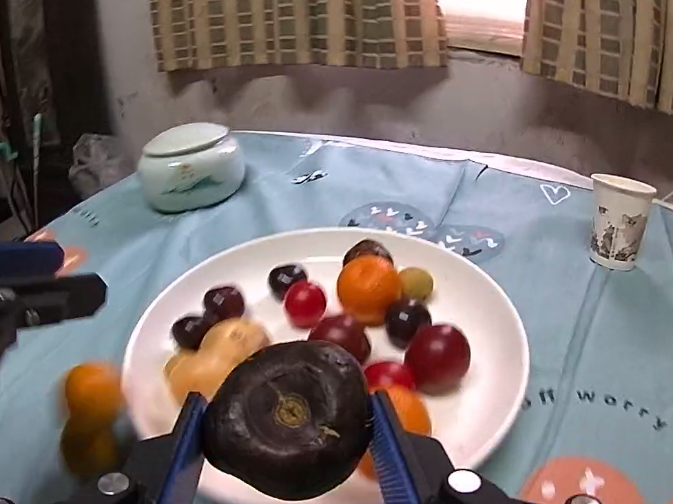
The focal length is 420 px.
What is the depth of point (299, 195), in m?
0.492
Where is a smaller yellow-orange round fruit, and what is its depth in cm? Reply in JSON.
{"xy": [91, 387], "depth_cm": 21.1}
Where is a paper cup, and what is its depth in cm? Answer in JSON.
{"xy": [623, 200], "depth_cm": 29.0}
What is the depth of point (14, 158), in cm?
151.6
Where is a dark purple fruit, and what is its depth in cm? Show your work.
Location: (408, 315)
Edge pixels: (388, 336), (422, 303)
Span in pixels = sqrt((422 - 388)^2 + (336 - 303)^2) = 47 px
Physical span: about 3.1 cm
Distance = focal length * physical span / span in pixels = 420 * 3.1 / 47 = 27.7 cm
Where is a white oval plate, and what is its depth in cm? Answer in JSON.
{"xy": [474, 418], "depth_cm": 21.5}
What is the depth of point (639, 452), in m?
0.178
